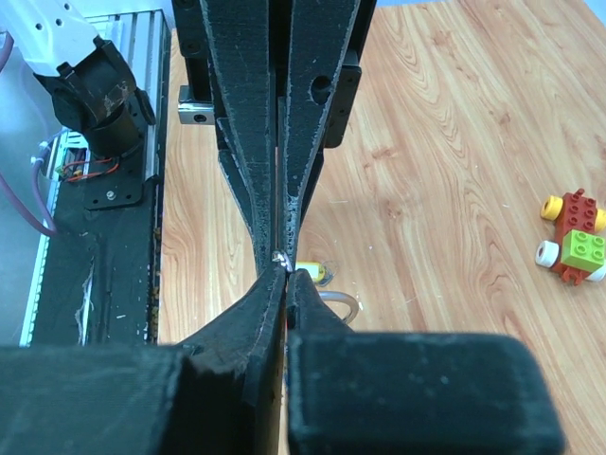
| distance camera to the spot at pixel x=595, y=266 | 15.7 in |
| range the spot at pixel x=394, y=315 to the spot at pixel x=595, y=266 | 8.0 in |
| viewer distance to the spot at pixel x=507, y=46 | 24.9 in |
